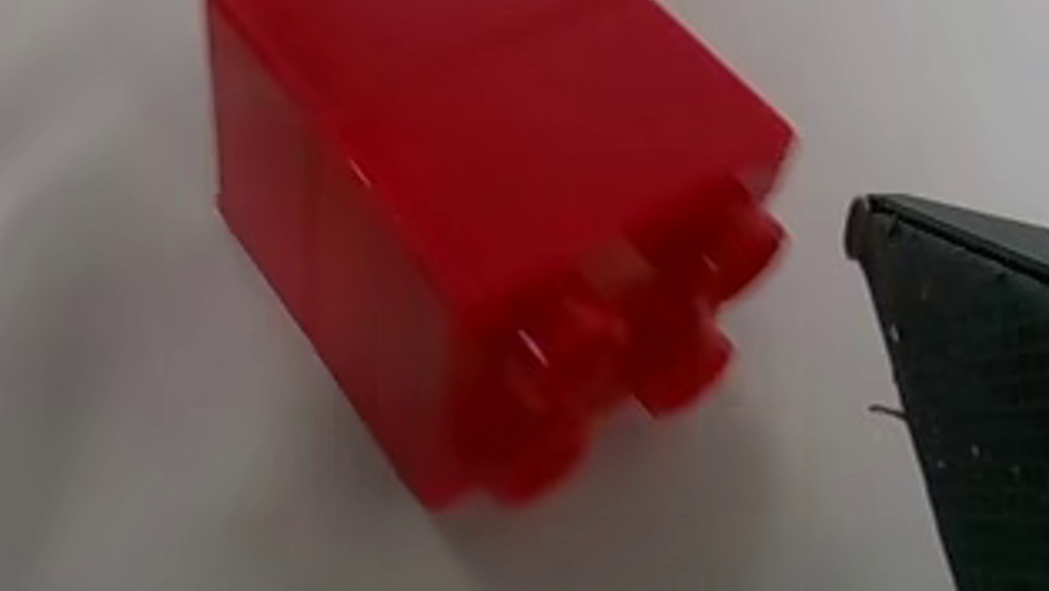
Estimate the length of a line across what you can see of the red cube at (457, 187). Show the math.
Physical size ≈ 4.5 cm
Opposite edges: (287, 304), (687, 30)
Apparent size = √((687 - 287)² + (304 - 30)²) = 485 px
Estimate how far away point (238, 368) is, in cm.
12.5
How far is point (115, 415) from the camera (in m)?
0.121
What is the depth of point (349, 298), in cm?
11.3
